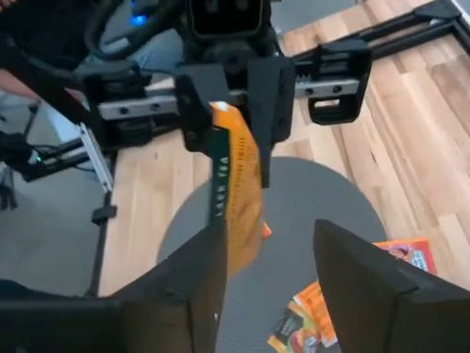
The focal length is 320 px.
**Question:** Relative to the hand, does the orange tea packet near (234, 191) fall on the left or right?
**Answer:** left

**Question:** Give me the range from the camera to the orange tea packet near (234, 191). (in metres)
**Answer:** 0.13

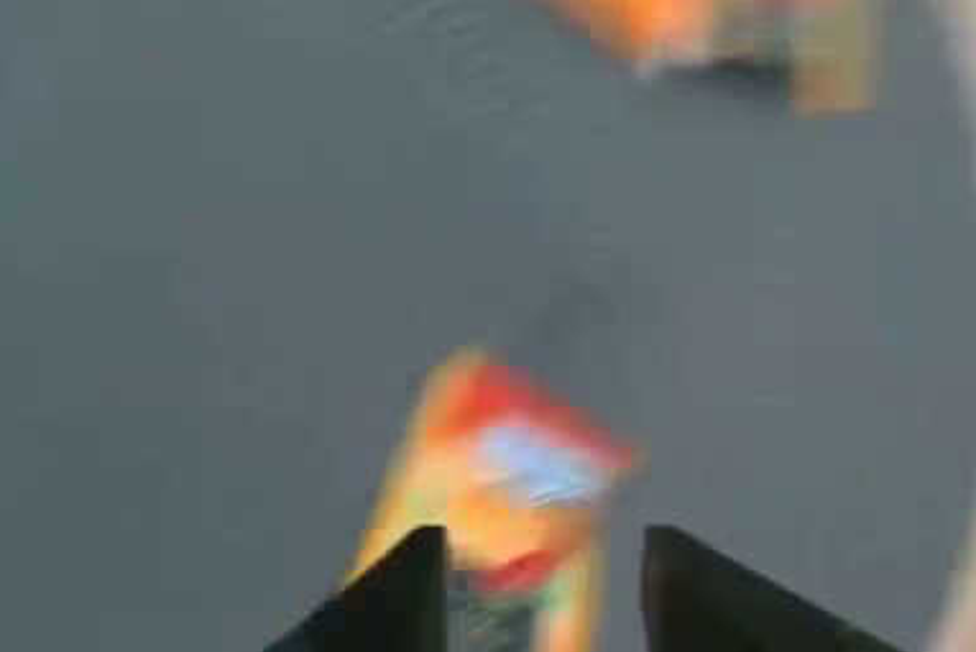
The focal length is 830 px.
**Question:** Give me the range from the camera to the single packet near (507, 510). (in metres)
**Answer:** 0.22

